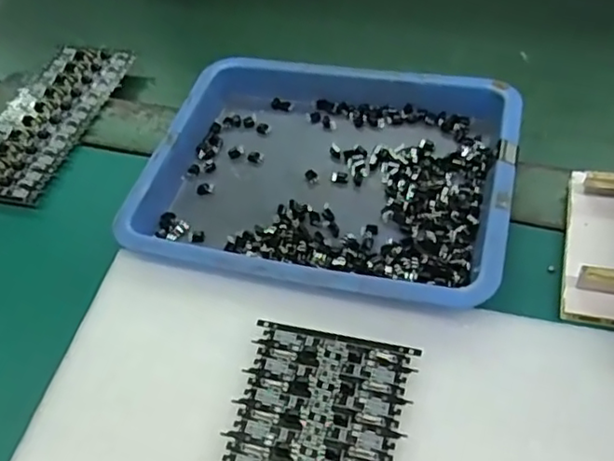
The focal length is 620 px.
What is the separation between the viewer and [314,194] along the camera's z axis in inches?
15.03

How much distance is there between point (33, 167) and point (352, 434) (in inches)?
11.51

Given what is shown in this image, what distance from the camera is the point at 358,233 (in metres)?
0.357

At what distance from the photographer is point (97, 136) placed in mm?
452

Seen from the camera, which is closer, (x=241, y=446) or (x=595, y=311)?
(x=241, y=446)

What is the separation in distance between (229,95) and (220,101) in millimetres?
13

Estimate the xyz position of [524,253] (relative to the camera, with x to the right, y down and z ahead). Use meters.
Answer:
(0.121, 0.013, 0.345)

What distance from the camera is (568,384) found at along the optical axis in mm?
286

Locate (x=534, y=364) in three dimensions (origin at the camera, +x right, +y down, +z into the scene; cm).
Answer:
(10.8, 6.3, 29.3)

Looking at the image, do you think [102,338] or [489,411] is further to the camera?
[102,338]

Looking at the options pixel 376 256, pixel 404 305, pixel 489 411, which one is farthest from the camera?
pixel 376 256

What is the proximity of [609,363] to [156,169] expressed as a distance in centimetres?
27.3

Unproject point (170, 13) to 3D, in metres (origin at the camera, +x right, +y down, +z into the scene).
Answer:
(-0.156, -0.249, 0.722)

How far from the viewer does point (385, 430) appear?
28.0 cm

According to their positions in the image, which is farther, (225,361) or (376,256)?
(376,256)

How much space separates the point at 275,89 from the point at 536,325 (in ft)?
0.806

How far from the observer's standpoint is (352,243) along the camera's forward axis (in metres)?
0.353

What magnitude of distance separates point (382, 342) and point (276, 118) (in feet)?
0.641

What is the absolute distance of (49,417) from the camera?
0.306 m

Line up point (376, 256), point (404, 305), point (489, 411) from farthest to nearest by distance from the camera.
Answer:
point (376, 256) > point (404, 305) > point (489, 411)

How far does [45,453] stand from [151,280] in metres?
0.096

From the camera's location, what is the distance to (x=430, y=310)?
30.8 cm

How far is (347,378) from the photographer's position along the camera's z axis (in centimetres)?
29.6
